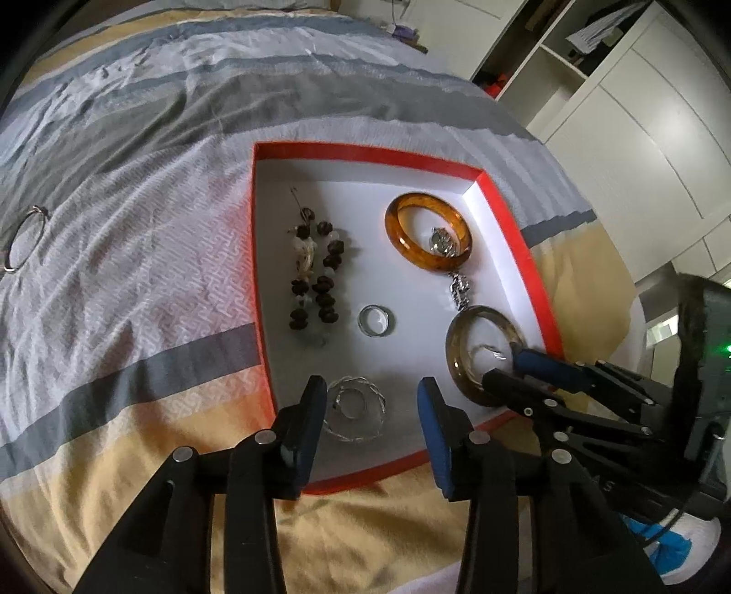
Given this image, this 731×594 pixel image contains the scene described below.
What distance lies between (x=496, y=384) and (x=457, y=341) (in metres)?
0.05

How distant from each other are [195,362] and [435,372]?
146mm

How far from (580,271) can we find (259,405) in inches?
15.10

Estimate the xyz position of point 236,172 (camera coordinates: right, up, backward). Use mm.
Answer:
(-106, 110, -184)

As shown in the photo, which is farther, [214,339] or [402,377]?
[402,377]

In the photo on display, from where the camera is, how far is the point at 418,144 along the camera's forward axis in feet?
0.88

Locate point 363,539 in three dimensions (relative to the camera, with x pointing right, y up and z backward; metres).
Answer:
(-0.004, -0.122, -0.115)

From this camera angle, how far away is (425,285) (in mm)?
202

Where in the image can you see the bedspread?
(137,206)

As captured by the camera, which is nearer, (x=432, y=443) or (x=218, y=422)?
(x=432, y=443)

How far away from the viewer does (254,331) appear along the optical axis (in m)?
0.15

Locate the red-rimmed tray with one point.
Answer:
(521, 247)

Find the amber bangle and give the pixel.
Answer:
[427, 238]

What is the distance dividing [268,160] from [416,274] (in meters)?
0.14

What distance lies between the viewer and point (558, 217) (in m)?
0.32

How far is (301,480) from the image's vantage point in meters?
0.07

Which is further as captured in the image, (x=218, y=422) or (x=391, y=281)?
(x=391, y=281)

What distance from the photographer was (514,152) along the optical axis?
363 millimetres

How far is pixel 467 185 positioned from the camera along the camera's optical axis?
0.25 m

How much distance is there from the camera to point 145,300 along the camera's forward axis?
0.417 ft
